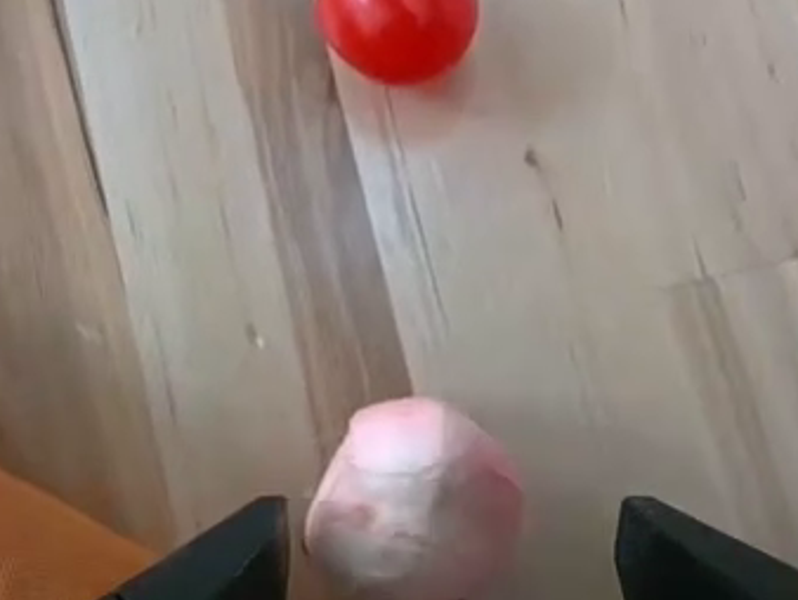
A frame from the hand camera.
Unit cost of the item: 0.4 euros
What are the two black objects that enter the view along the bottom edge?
Gripper fingers
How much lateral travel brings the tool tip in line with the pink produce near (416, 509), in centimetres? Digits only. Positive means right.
-0.8
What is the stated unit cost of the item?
The stated unit cost is 0.4 euros.
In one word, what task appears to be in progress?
Grasping
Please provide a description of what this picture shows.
A rounded pink and white item lies between two black gripper fingers above a wooden surface, with a glossy red round object at the top and an orange material in the lower left corner.
